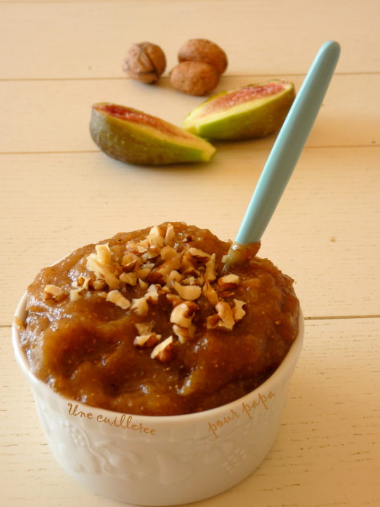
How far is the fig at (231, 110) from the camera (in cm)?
45.6
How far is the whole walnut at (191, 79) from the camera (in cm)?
51.3
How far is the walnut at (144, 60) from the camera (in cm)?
52.9
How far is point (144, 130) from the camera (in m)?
0.418
